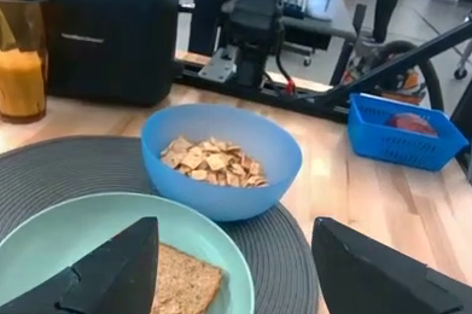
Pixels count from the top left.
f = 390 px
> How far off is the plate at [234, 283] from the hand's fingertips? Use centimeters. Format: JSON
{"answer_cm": 21.9}
